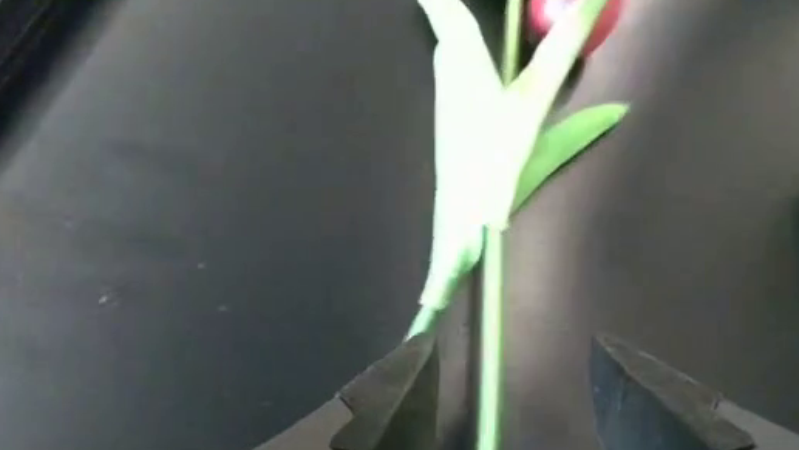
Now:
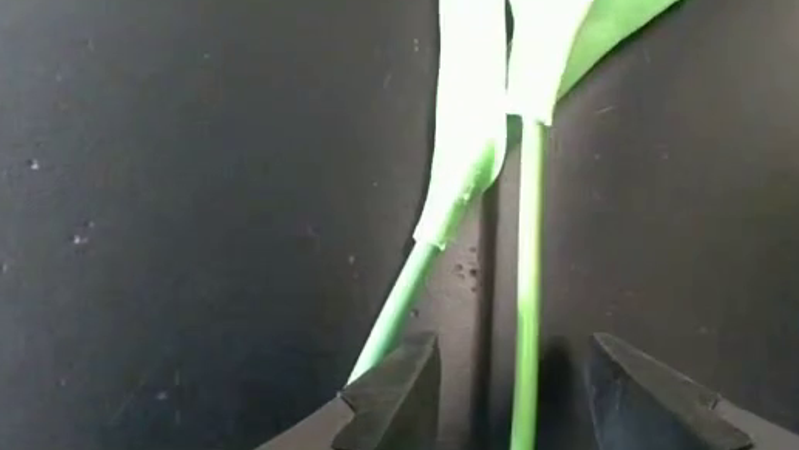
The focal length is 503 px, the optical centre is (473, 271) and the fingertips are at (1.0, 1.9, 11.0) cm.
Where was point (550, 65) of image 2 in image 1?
[510, 192]
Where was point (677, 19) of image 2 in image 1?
[606, 146]
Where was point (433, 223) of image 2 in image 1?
[433, 292]
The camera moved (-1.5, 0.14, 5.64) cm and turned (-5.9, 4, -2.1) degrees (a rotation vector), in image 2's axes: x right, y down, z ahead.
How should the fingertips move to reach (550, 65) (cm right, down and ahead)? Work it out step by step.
Match in image 1: (510, 192)
Lens distortion: small
Corrected for the turn = (510, 192) rotated by (5.9, -4, 2.1) degrees = (479, 139)
Parallax in y = 139 − 65 = 74 px
Pixels from centre = 139 − 271 = -132 px
Depth = (focal length × move down − pixels from centre × move ahead) ÷ parallax = (503 × 0.14 − (-132) × 5.64) ÷ 74 = (70.42 − (-744.48)) ÷ 74 = 814.9 ÷ 74 = 11.0 cm
Right of the camera = (x − centre x) × depth ÷ focal length = (550 − 473) × 11.0 ÷ 503 = 1.7 cm
Down from the camera = (y − centre y) × depth ÷ focal length = (65 − 271) × 11.0 ÷ 503 = -4.5 cm
From the fingertips = (right, down, depth) − fingertips = (1.7, -4.5, 11.0) − (1.0, 1.9, 11.0) = (0.7, -6.4, 0.0) cm
If I closed now, would that point be between the fingertips? no
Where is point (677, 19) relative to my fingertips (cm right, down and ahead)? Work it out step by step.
Match in image 1: (606, 146)
Lens distortion: small
Corrected for the turn = (606, 146) rotated by (5.9, -4, 2.1) degrees = (578, 96)
Parallax in x = 578 − 677 = -99 px
Pixels from centre = 578 − 473 = 105 px
Depth = (focal length × move right − pixels from centre × move ahead) ÷ parallax = (503 × (-1.5) − 105 × 5.64) ÷ (-99) = (-754.5 − 592.2) ÷ (-99) = -1346.7 ÷ (-99) = 13.6 cm
Right of the camera = (x − centre x) × depth ÷ focal length = (677 − 473) × 13.6 ÷ 503 = 5.5 cm
Down from the camera = (y − centre y) × depth ÷ focal length = (19 − 271) × 13.6 ÷ 503 = -6.8 cm
From the fingertips = (right, down, depth) − fingertips = (5.5, -6.8, 13.6) − (1.0, 1.9, 11.0) = (4.5, -8.7, 2.6) cm
If I closed now, would that point be between the fingertips? no
